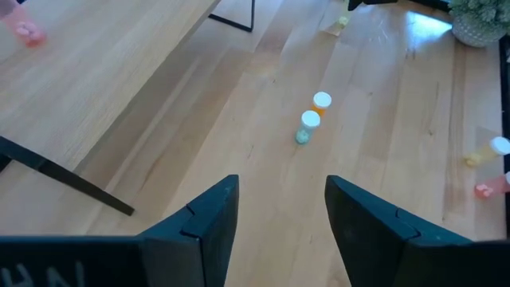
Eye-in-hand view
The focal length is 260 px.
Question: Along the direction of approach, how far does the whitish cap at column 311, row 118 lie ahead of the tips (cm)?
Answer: 26.6 cm

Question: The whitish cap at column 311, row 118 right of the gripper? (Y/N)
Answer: Y

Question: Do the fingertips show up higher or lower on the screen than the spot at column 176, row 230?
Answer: higher

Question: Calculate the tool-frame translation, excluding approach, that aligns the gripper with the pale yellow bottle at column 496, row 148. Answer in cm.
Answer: right by 33.8 cm, then down by 7.5 cm

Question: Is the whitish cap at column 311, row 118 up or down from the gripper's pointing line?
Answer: down

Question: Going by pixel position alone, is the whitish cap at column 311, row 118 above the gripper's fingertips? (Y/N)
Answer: Y

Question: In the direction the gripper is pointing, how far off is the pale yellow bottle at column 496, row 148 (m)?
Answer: 0.253 m

